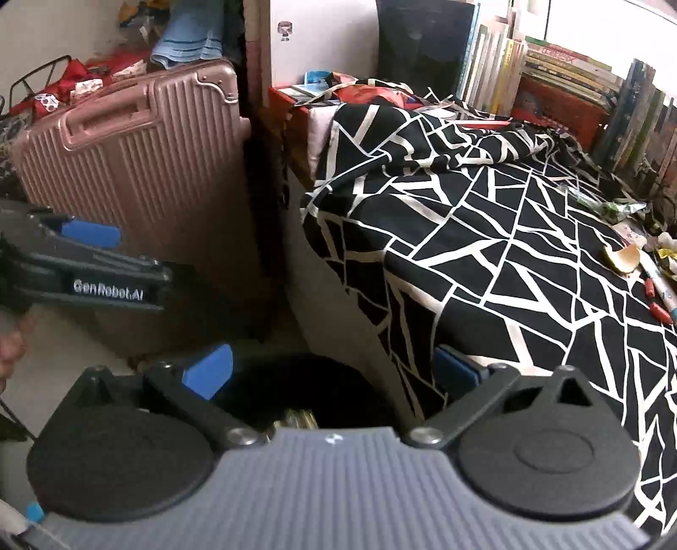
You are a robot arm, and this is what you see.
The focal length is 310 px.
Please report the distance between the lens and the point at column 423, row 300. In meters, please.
0.234 meters
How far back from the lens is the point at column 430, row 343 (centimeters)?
23.1 centimeters
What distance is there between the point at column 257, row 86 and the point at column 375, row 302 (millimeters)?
537 millimeters
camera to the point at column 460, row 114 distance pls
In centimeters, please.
45.0 centimeters
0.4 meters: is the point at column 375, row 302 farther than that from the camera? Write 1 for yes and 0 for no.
0
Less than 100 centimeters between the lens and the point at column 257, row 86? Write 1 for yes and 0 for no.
1
